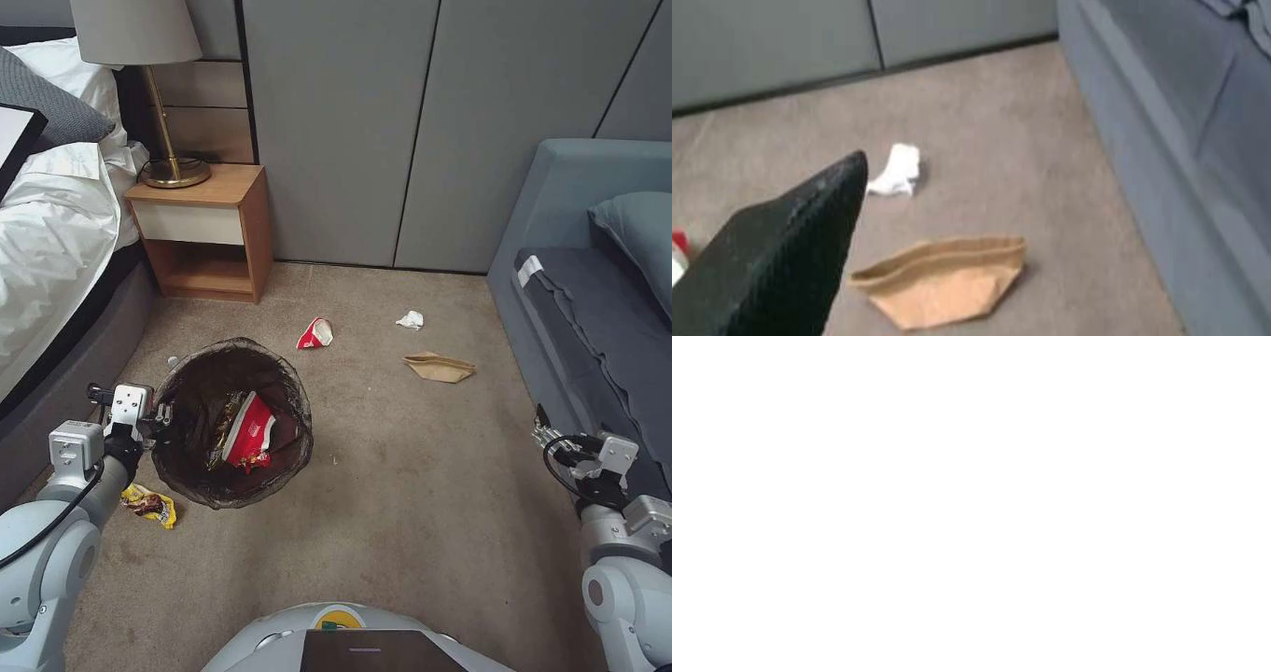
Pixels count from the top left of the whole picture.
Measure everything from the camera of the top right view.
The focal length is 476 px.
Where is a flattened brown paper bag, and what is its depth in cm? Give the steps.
Location: (940, 291)
Endpoints: (866, 296), (1025, 267)
Apparent span = √((1025 − 866)² + (296 − 267)²) = 162 px
Physical span ≈ 20.5 cm
Distance = focal length × physical span ÷ apparent span = 476 × 20.5 ÷ 162 = 60.2 cm
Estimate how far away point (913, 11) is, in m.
1.074
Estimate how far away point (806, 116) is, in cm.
100.4
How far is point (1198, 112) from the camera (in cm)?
40.7
